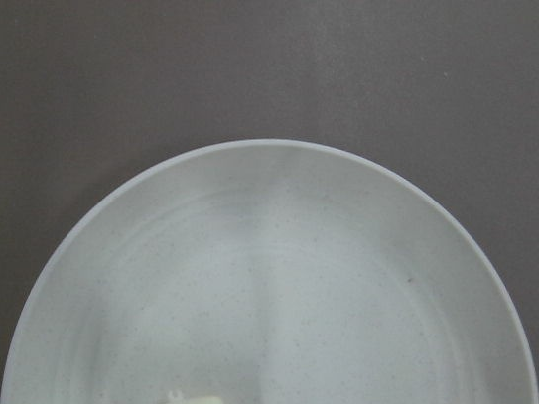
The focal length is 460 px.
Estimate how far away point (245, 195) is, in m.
0.199
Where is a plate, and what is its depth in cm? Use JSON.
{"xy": [282, 278], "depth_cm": 20.1}
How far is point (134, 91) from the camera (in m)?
0.218
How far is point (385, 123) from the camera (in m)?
0.230
